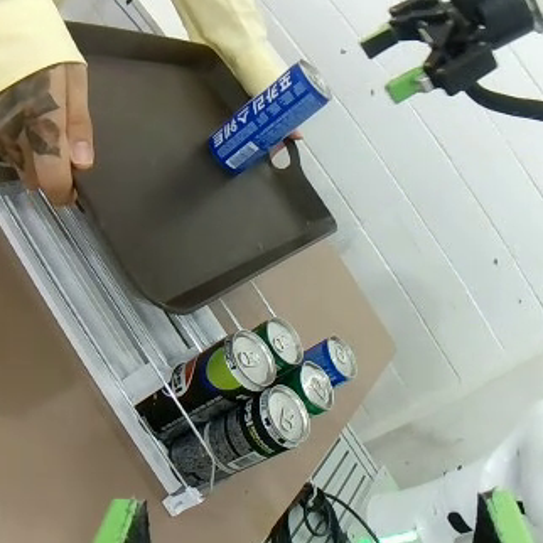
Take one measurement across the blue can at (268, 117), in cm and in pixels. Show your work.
Real span ≈ 5.0 cm
Endpoints: (253, 100), (285, 137)
Apparent span = √((285 - 253)² + (137 - 100)²) = 49 px
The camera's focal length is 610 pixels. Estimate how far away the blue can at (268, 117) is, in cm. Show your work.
Depth = focal length · real span / apparent span = 610 · 5.0 / 49 = 62.2 cm
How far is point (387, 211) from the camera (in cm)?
203.3
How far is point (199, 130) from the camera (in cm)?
64.4
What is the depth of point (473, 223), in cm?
188.8
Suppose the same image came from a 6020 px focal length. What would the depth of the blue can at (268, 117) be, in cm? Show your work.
Depth = focal length · real span / apparent span = 6020 · 5.0 / 49 = 614.3 cm
